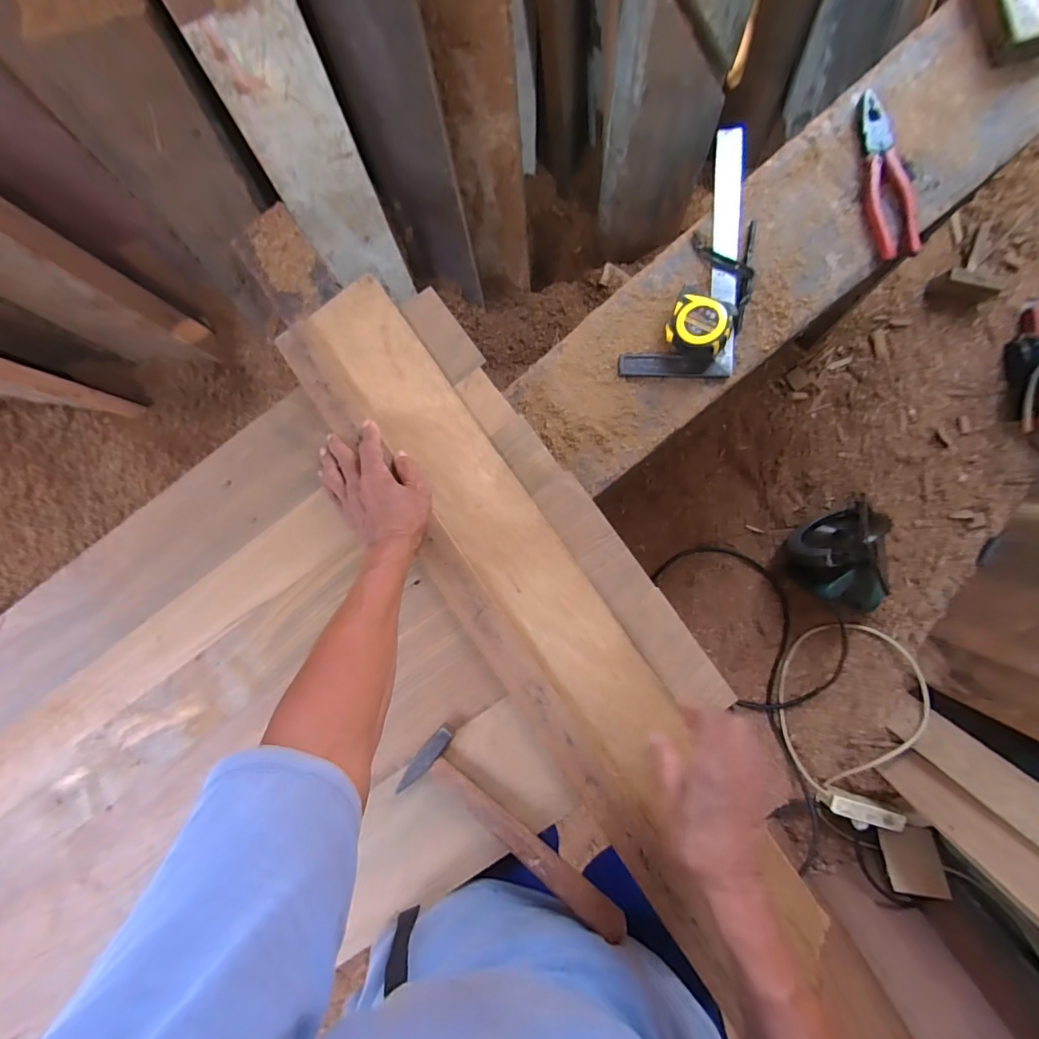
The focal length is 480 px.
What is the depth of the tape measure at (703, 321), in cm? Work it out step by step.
Edge pixels: (671, 313), (730, 337)
Physical size across the line of sight ≈ 7.4 cm
Apparent size = √((730 − 671)² + (337 − 313)²) = 64 px
Depth = focal length × physical size ÷ apparent size = 480 × 7.4 ÷ 64 = 55.5 cm
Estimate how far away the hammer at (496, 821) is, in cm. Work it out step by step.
Edge pixels: (403, 770), (626, 927)
Physical size across the line of sight ≈ 29.7 cm
Apparent size = √((626 − 403)² + (927 − 770)²) = 273 px
Depth = focal length × physical size ÷ apparent size = 480 × 29.7 ÷ 273 = 52.2 cm
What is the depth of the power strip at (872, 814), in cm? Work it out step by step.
Edge pixels: (829, 794), (905, 826)
Physical size across the line of sight ≈ 18.8 cm
Apparent size = √((905 − 829)² + (826 − 794)²) = 82 px
Depth = focal length × physical size ÷ apparent size = 480 × 18.8 ÷ 82 = 110.0 cm
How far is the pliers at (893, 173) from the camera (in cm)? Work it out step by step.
Edge pixels: (864, 90), (897, 256)
Physical size across the line of sight ≈ 19.4 cm
Apparent size = √((897 − 864)² + (256 − 90)²) = 169 px
Depth = focal length × physical size ÷ apparent size = 480 × 19.4 ÷ 169 = 55.1 cm
